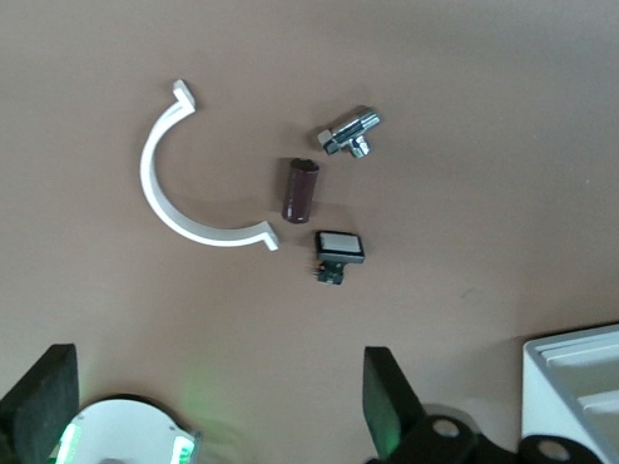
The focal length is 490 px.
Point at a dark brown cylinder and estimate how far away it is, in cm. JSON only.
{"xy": [303, 172], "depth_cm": 46.9}
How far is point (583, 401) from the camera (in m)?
0.520
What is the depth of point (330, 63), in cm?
44.6
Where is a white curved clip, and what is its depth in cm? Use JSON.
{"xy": [219, 237], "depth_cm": 51.7}
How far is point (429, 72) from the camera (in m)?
0.450
